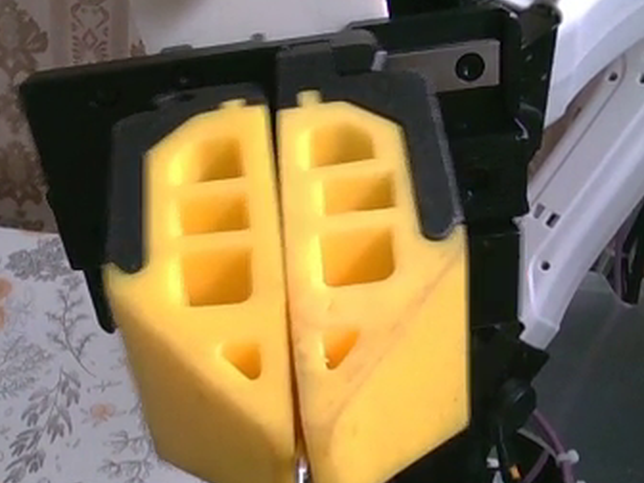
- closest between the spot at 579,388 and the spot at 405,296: spot at 405,296
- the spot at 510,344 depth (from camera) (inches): 16.8
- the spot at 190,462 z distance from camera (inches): 4.1
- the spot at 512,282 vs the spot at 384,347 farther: spot at 512,282
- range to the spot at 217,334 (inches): 3.8
